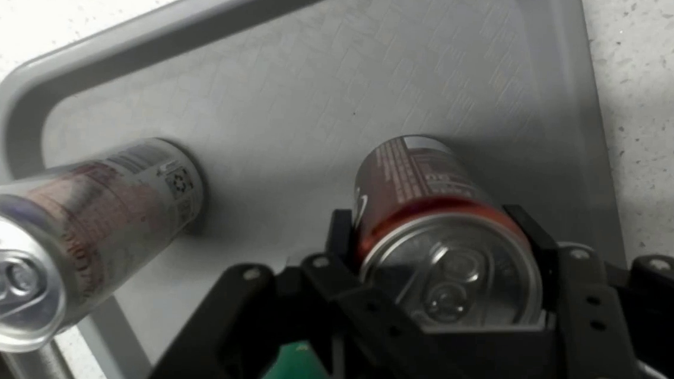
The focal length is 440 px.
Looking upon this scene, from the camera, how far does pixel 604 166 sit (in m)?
0.206

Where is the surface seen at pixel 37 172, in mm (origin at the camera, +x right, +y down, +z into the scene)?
(-167, -10, 247)

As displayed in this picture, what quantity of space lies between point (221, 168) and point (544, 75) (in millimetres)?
167

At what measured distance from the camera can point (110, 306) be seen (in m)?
0.272

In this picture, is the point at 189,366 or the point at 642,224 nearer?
the point at 189,366

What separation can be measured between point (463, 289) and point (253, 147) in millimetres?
140

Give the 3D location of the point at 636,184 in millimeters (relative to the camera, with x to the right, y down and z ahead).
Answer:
(147, -2, 211)

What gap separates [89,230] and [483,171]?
0.175 metres

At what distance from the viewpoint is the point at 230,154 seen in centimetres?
23.3

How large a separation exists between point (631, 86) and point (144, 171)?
0.226 m

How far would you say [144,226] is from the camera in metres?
0.185

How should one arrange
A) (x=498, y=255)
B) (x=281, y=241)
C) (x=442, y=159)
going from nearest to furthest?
(x=498, y=255) → (x=442, y=159) → (x=281, y=241)

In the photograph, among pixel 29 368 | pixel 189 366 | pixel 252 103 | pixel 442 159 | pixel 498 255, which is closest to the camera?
pixel 189 366

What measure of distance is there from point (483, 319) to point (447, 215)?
0.036 metres

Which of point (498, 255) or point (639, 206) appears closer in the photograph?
point (498, 255)

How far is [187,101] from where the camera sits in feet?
0.744

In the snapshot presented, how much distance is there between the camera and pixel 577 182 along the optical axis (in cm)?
21.1

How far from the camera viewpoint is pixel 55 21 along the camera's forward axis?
0.224m

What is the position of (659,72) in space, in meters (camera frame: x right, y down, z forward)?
(0.147, -0.053, 0.195)

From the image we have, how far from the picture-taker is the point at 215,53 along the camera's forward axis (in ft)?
0.714

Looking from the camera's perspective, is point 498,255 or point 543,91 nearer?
point 498,255

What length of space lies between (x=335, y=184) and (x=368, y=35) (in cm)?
7.6

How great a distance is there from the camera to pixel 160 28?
215mm
